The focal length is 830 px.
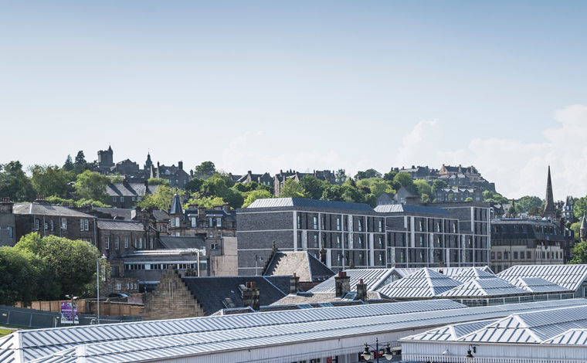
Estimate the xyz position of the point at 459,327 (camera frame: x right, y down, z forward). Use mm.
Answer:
(8976, 7852, 44750)

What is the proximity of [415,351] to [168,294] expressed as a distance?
26.0 m

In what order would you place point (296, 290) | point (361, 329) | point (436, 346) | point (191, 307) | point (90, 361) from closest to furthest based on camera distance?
1. point (90, 361)
2. point (436, 346)
3. point (361, 329)
4. point (191, 307)
5. point (296, 290)

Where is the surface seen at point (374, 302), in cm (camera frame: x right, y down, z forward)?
(692, 1036, 7112)

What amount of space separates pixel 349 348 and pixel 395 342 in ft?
16.0

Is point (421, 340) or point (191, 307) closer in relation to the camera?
point (421, 340)

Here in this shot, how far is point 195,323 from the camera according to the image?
5009 cm

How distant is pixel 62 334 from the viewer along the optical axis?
42500 millimetres

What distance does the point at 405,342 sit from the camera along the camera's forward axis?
144ft

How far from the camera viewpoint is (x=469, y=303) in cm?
7488

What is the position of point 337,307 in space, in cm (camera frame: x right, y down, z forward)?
(322, 915, 6009)

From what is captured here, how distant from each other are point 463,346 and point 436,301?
2706 centimetres

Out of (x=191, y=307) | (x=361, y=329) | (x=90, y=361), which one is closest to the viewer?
(x=90, y=361)

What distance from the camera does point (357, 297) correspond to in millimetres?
70438

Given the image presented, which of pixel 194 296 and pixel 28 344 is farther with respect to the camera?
pixel 194 296

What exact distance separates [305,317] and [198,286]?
1263cm

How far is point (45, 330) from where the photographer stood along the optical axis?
137 ft

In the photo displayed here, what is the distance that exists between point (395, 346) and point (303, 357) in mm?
8885

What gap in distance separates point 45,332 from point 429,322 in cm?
2632

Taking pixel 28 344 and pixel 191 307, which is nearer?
pixel 28 344

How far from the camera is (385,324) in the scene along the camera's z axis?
2132 inches

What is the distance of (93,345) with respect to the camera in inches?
1554

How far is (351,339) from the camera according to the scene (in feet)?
160
